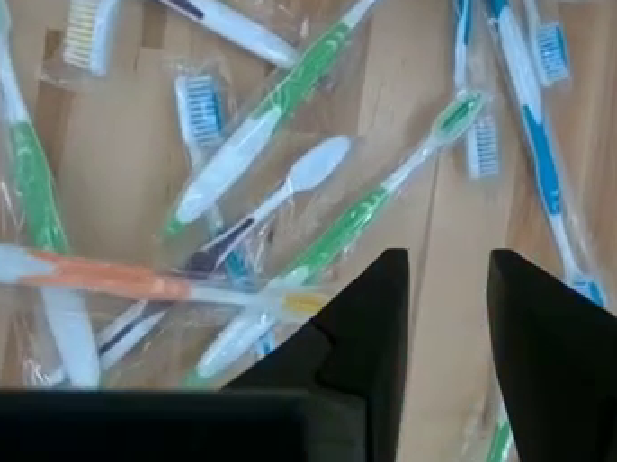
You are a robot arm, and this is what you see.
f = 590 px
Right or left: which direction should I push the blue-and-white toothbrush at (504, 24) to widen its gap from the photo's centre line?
Right
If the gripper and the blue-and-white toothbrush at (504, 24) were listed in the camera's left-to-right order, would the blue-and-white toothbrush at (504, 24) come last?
Yes
